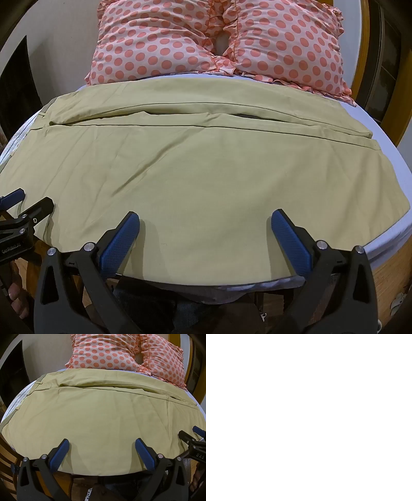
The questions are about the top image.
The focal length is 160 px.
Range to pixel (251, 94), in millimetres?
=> around 252 millimetres
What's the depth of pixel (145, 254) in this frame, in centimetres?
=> around 10 centimetres
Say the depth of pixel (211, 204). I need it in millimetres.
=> around 126 millimetres
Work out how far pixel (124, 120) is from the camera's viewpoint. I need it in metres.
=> around 0.22 metres
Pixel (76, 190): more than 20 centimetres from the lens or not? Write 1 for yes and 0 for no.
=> 0
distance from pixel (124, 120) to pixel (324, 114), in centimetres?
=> around 36 centimetres
